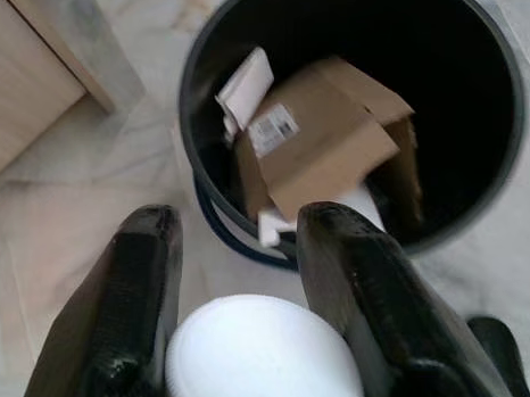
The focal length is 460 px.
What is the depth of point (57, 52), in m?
0.538
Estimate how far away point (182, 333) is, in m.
0.067
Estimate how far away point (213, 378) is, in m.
0.062
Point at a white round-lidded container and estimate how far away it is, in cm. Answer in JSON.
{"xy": [265, 373], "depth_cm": 6.3}
